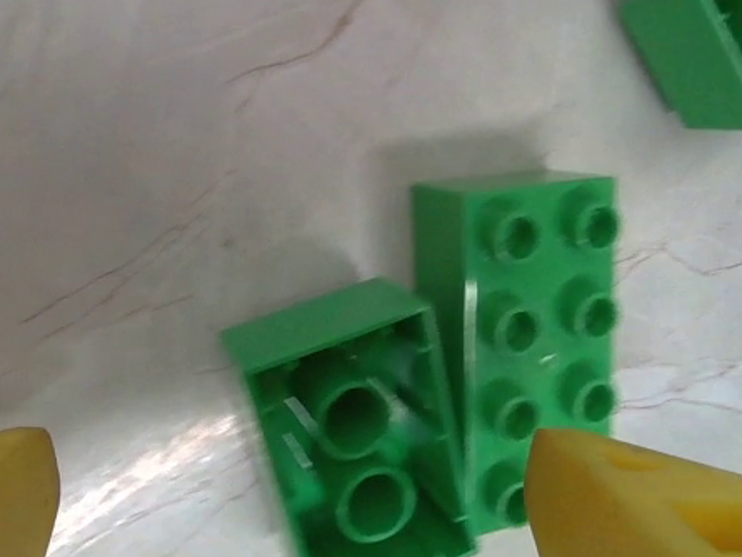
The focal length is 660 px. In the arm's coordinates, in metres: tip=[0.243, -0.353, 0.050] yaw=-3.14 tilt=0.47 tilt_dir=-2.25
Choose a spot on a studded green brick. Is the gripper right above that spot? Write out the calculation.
Studded green brick: pixel (522, 341)
Going straight down, the gripper lands at: (270, 434)
Error right in the image ≈ 0.045 m
Error up in the image ≈ 0.012 m
Image right, in the arm's axes = (cos(yaw), sin(yaw)) = (cos(-3.14), sin(-3.14)) = (-1.000, -0.002)
Image up, in the arm's axes = (-sin(yaw), cos(yaw)) = (0.002, -1.000)
Move = error right × image right + error up × image up = 0.045 × (-1.000, -0.002) + 0.012 × (0.002, -1.000) = (-0.045, -0.012) m
Goal = tip + move = (0.243, -0.353) + (-0.045, -0.012) = (0.198, -0.365) m
Distance to move = √((-0.045)² + (-0.012)²) = 0.047 m
Lined up (within 0.02 m)? 0.047 ≥ 0.02, so no
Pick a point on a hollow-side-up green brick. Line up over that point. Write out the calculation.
Hollow-side-up green brick: pixel (347, 482)
Going straight down, the gripper lands at: (270, 434)
Error right in the image ≈ 0.013 m
Error up in the image ≈ -0.009 m
Image right, in the arm's axes = (cos(yaw), sin(yaw)) = (cos(-3.14), sin(-3.14)) = (-1.000, -0.002)
Image up, in the arm's axes = (-sin(yaw), cos(yaw)) = (0.002, -1.000)
Move = error right × image right + error up × image up = 0.013 × (-1.000, -0.002) + (-0.009) × (0.002, -1.000) = (-0.013, 0.009) m
Goal = tip + move = (0.243, -0.353) + (-0.013, 0.009) = (0.230, -0.344) m
Distance to move = √((-0.013)² + 0.009²) = 0.016 m
Lined up already (within 0.02 m)? 0.016 < 0.02, so yes
